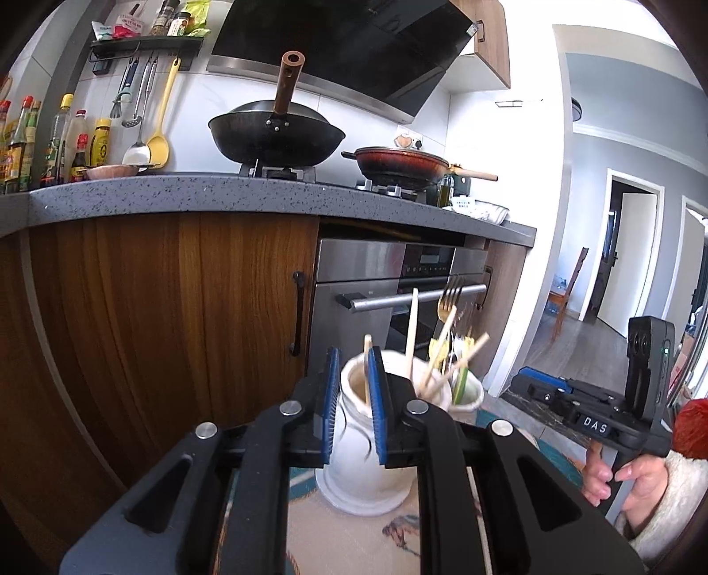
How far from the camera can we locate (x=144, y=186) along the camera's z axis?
0.231 m

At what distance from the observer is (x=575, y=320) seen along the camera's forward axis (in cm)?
264.1

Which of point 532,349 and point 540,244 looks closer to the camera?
point 540,244

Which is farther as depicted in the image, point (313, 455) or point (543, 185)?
point (543, 185)

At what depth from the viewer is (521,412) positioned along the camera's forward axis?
1061 millimetres

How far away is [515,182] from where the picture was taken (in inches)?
40.03

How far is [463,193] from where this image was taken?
1.163 metres

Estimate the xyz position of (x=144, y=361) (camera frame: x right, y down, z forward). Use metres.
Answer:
(-0.311, 0.107, 0.313)

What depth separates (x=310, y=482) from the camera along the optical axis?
232 mm

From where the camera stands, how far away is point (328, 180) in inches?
39.49

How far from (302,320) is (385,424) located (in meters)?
0.371

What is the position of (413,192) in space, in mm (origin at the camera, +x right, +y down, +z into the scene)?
(207, -323, 847)

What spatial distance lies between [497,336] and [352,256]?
0.965 meters

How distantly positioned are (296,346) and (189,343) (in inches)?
7.12

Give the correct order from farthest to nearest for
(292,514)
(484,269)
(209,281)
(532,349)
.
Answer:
(532,349) → (484,269) → (209,281) → (292,514)

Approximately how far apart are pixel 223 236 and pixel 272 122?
0.294 m

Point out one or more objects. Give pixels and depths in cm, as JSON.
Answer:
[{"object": "grey bench", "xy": [176, 197], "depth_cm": 26.1}, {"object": "black wok", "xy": [275, 137], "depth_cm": 49.4}, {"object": "chopstick jar", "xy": [354, 464], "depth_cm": 17.0}]

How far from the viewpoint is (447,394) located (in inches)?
7.65
